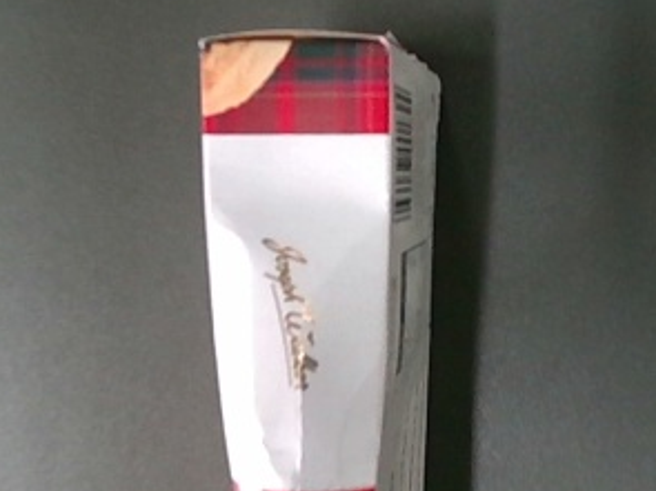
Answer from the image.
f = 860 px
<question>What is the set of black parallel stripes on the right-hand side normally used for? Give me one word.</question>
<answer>Scanning</answer>
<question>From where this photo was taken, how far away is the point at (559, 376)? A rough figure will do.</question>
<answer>243 mm.</answer>
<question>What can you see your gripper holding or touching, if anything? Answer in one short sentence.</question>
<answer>My gripper isn't visible in this view, and I can't see it holding or touching anything.</answer>
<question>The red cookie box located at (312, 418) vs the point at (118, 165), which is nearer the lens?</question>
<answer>The red cookie box located at (312, 418).</answer>
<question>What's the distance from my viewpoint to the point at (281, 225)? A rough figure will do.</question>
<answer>177 mm.</answer>
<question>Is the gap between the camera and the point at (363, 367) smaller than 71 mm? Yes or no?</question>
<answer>No.</answer>
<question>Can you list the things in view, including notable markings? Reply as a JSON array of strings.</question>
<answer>["white box with red tartan pattern", "gold signature", "barcode", "plain dark grey surface"]</answer>
